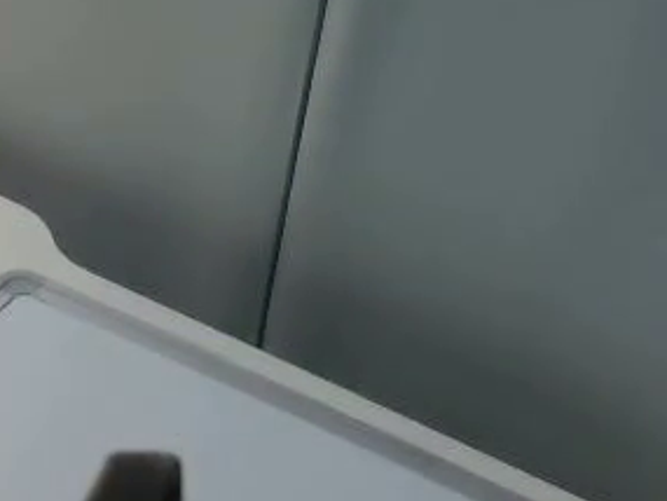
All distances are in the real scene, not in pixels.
**Question:** I want to know how far point x=216, y=401 is from point x=513, y=190.
**Answer:** 19.1 centimetres.

**Question:** Which is at a greater distance from the camera, point x=160, y=298 or point x=274, y=31?
**Answer:** Point x=160, y=298.

**Question:** Could you estimate how far point x=129, y=151 is from the camera?
**Answer:** 86.4 centimetres.

**Question:** i need the depth for point x=167, y=364
**Answer:** 77.2 centimetres.

**Question:** please estimate depth for point x=513, y=190
**Answer:** 75.3 centimetres.

**Question:** Checking: how far is point x=167, y=364 from point x=129, y=151?
**Answer:** 15.7 centimetres.

**Question:** From where this photo was taken, how far away is point x=661, y=417?
**Answer:** 78.4 centimetres.

**Question:** Would point x=216, y=401 be more than 100 centimetres from the camera in this shot?
**Answer:** No.

